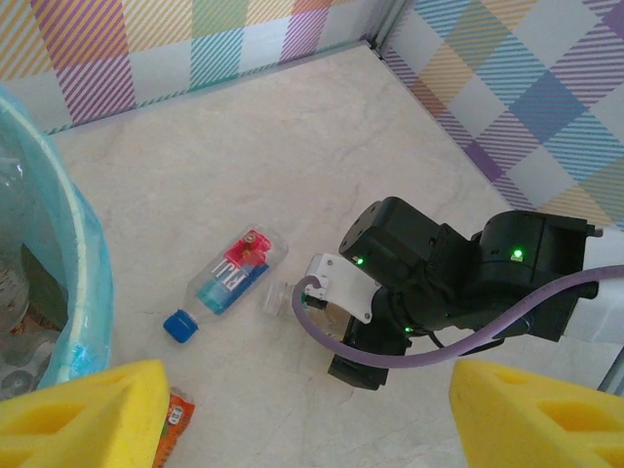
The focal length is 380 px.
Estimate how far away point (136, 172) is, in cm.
49.7
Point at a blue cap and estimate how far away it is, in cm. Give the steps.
Position in the image: (180, 327)
Endpoints: (170, 316), (191, 336)
Size in pixels = sqrt((191 - 170)^2 + (336 - 316)^2) = 29 px
Physical size: about 3.0 cm
Distance = focal length * physical size / size in pixels = 380 * 3.0 / 29 = 39.3 cm
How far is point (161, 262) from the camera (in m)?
0.457
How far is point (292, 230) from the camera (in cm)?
52.8
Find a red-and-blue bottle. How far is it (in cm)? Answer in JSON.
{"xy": [235, 272], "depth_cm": 42.0}
